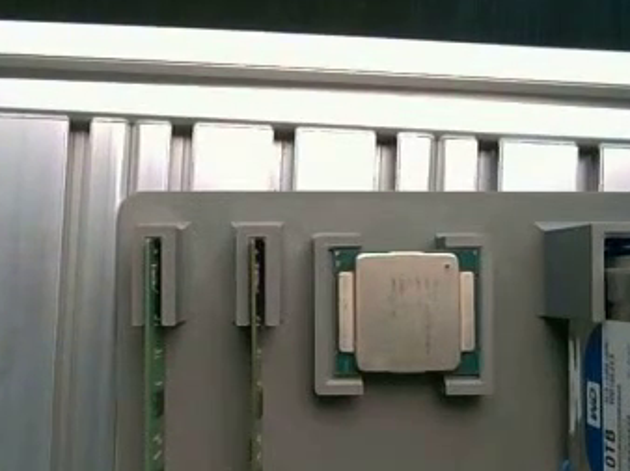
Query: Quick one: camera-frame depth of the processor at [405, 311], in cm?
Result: 26.6 cm
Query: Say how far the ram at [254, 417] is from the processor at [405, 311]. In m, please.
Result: 0.066 m
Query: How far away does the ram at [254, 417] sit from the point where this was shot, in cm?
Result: 26.2 cm
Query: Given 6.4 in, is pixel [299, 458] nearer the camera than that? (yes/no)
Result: no
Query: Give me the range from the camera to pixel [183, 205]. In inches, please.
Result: 10.9 in
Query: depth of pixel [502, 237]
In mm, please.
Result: 287 mm
